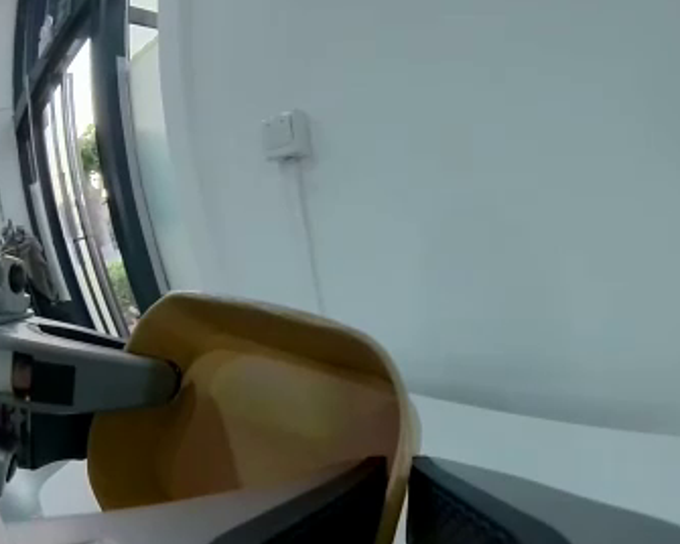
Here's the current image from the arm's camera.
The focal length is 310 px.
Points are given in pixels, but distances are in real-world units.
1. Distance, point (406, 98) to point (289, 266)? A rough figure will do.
Approx. 41 cm.
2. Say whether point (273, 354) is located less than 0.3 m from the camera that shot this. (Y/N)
Y.
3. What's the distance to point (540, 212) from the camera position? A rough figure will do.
Approx. 40 cm.
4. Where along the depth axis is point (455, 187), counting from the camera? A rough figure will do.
Approx. 46 cm.
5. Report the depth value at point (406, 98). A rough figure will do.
Approx. 46 cm.
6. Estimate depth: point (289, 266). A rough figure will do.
Approx. 68 cm.
